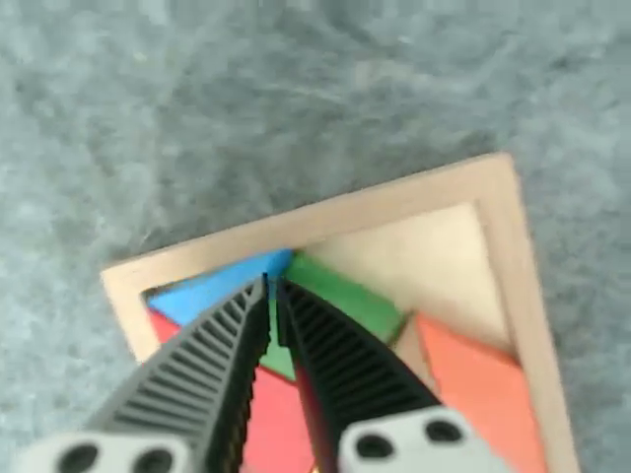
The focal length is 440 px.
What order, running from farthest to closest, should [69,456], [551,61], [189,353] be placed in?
[551,61], [189,353], [69,456]

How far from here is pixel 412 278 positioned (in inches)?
5.29

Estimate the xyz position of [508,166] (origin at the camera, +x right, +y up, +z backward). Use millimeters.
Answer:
(53, 19, -121)

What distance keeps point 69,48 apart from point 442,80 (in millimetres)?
107

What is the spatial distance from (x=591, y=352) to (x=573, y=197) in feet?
0.163

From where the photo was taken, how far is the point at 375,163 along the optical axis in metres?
0.130

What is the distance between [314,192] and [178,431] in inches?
3.03

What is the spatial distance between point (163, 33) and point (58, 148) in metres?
0.047

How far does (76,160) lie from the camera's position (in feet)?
0.447

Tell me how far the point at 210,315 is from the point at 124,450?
0.135 ft

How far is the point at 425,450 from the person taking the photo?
0.071 meters

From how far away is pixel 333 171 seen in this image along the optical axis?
13.2cm

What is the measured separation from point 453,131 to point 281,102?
5.0 centimetres

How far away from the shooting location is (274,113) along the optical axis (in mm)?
129

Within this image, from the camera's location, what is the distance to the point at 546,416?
0.135 metres

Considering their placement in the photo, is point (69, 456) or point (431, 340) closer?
point (69, 456)

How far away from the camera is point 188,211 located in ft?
0.450

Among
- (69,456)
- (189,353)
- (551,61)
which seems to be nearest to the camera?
(69,456)

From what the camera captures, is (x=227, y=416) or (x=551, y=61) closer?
(x=227, y=416)

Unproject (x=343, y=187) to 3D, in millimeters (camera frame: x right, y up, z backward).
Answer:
(9, 15, -133)

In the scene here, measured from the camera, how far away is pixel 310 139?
0.130m

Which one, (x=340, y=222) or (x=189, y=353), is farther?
(x=340, y=222)

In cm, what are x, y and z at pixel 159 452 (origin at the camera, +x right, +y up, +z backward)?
(-2.4, -3.4, -7.0)
